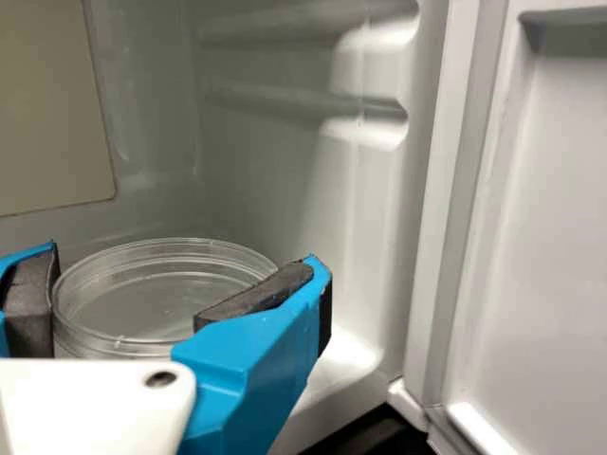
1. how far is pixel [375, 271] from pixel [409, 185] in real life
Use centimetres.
Looks like 5.9 centimeters.
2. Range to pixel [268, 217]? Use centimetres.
That's 36.0 centimeters.
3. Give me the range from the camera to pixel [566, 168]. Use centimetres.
Around 14.8 centimeters.
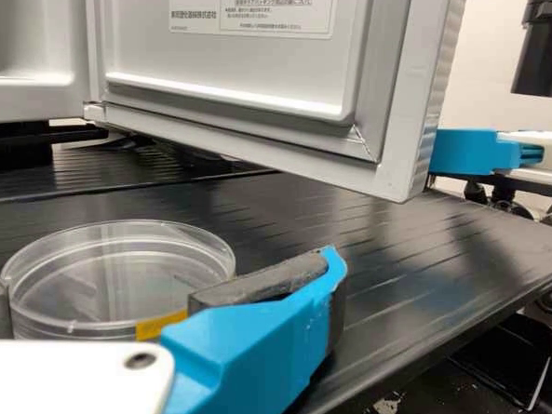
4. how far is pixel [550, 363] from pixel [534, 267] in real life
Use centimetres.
Looks like 13.8 centimeters.
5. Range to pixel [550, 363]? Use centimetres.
That's 33.8 centimeters.
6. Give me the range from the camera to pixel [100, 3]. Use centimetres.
Around 38.4 centimeters.
